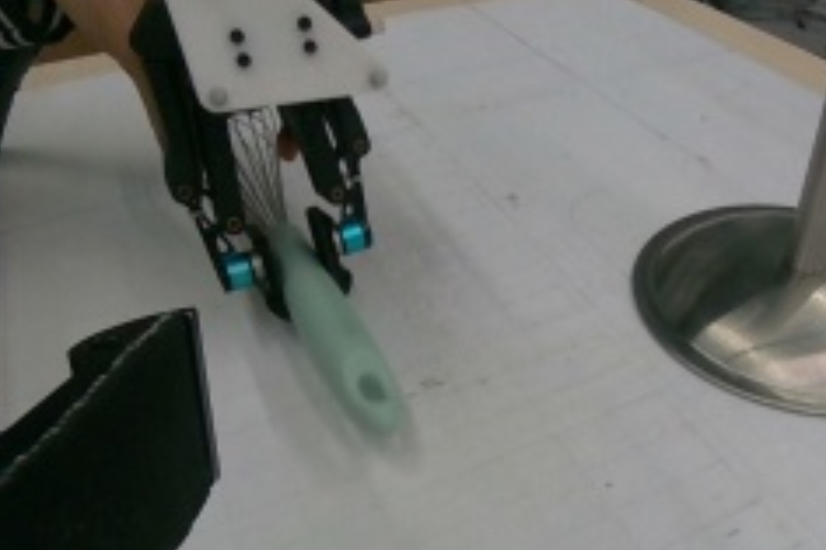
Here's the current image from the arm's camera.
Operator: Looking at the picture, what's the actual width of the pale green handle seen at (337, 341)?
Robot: A grasp on the pale green handle seen at (337, 341) requires a jaw opening of about 0.023 metres.
